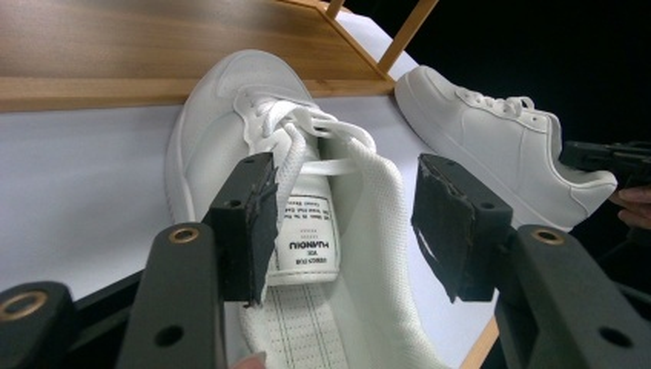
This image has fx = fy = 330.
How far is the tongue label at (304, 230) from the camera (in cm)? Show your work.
Actual span ≈ 4.3 cm
Edges: (304, 196), (304, 282)
Apparent span = 282 − 196 = 86 px
Distance = focal length × actual span / apparent span = 330 × 4.3 / 86 = 16.5 cm
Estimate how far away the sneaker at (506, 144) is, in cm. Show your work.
Actual span ≈ 25.6 cm
Edges: (424, 66), (584, 217)
Apparent span = √((584 − 424)² + (217 − 66)²) = 220 px
Distance = focal length × actual span / apparent span = 330 × 25.6 / 220 = 38.4 cm
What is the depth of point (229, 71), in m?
0.22
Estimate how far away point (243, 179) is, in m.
0.09
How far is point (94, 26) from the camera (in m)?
0.27
